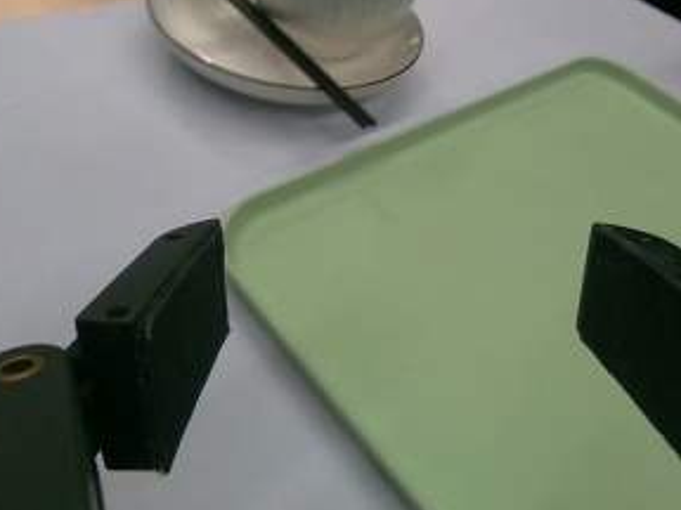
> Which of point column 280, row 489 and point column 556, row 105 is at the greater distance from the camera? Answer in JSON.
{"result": "point column 556, row 105"}
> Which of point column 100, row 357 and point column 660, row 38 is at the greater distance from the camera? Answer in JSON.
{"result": "point column 660, row 38"}
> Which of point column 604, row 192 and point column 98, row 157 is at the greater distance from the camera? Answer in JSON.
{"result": "point column 604, row 192"}
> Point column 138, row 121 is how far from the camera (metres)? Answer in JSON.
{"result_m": 0.288}
